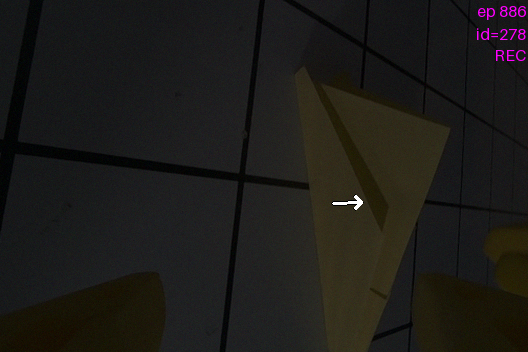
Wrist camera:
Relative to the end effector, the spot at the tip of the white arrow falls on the right.
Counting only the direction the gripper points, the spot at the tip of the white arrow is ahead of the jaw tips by twelve centimetres.
